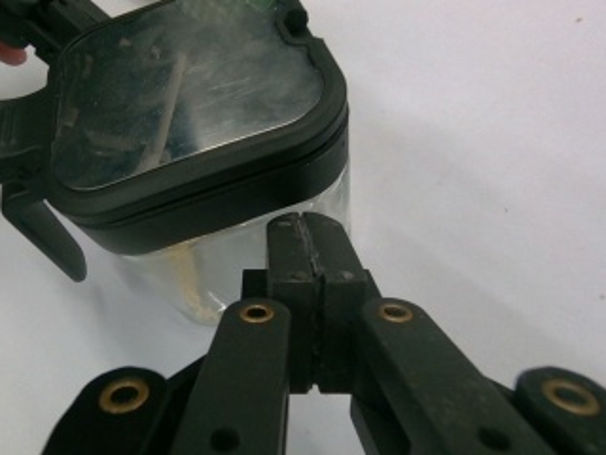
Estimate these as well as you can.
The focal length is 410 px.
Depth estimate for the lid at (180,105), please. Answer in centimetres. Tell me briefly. Roughly 9.8 cm.
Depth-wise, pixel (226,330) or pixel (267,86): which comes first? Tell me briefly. Pixel (226,330) is closer to the camera.
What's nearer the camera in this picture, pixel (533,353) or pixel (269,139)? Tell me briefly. The closer one is pixel (269,139).
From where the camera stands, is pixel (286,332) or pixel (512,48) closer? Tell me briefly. The closer one is pixel (286,332).
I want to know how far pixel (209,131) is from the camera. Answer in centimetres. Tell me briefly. Estimated at 9.3 cm.
